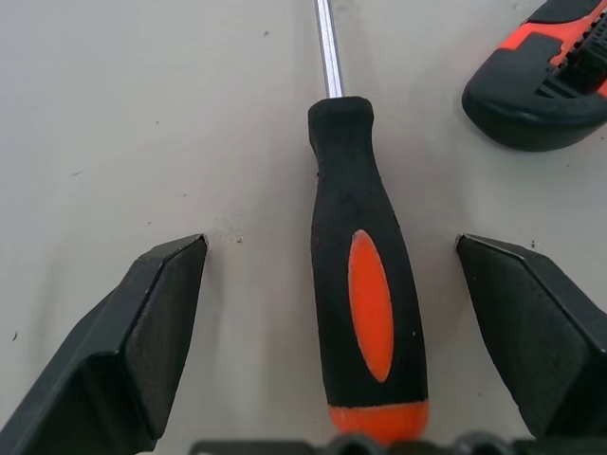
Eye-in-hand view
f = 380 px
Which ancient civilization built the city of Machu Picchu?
The Inca

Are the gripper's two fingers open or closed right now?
The gripper's fingers are open, with a gap between them.

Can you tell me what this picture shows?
A black and orange screwdriver lies on a pale surface between two dark gripper fingers, with part of another black and orange tool at the upper right.

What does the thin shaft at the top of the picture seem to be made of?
Shiny metal, probably steel

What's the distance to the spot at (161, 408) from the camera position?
69 mm

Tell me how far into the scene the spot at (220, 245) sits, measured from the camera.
108 mm

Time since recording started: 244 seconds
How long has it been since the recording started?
It has been 244 seconds since the recording started.

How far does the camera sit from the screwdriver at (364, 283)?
81 mm

